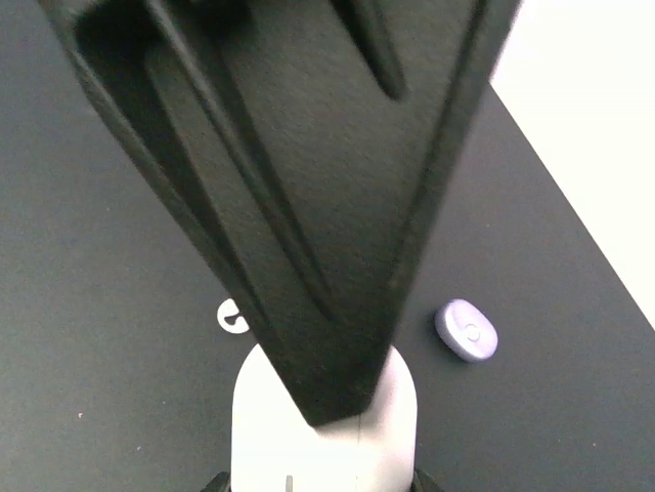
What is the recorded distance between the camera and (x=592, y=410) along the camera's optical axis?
465 mm

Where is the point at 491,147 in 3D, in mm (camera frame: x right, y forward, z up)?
(222, 609, 134)

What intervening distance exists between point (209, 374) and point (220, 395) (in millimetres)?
16

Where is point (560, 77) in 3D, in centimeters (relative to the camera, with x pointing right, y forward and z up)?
(32.6, 63.1, 23.6)

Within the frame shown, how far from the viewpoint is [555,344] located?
486mm

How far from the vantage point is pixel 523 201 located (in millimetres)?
583

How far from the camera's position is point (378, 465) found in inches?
3.43

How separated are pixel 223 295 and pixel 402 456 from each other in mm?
271

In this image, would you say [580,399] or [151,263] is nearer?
[151,263]

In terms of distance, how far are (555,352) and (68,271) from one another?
0.471 m

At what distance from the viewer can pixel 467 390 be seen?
0.407 m

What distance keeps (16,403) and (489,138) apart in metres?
0.596

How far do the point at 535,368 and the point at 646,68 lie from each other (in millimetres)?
394

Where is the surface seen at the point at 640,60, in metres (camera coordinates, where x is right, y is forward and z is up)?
(0.382, 0.554, 0.226)

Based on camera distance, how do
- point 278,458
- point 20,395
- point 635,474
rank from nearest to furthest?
point 278,458, point 20,395, point 635,474

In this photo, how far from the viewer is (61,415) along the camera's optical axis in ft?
0.864

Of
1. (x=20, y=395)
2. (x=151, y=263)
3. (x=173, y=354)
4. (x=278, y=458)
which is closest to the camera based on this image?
(x=278, y=458)

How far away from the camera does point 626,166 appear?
592mm

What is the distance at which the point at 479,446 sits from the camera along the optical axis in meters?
0.386

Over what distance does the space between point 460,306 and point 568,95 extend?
0.403 metres

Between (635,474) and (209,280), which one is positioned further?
(635,474)

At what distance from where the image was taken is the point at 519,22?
659 millimetres

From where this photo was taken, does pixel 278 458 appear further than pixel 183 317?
No
